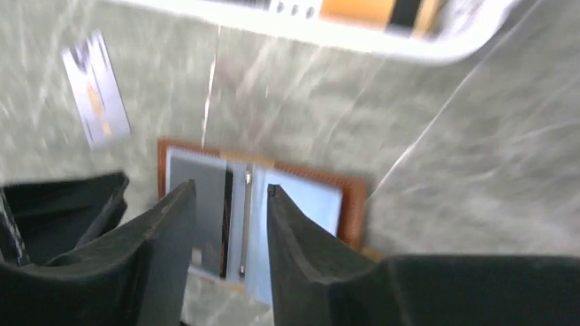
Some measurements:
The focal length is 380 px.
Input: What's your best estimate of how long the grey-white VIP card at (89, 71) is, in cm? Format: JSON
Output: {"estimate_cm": 8.6}
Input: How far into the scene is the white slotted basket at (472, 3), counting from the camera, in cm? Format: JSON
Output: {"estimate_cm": 18.3}
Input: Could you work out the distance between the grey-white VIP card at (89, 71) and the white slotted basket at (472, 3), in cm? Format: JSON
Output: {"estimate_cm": 27.8}
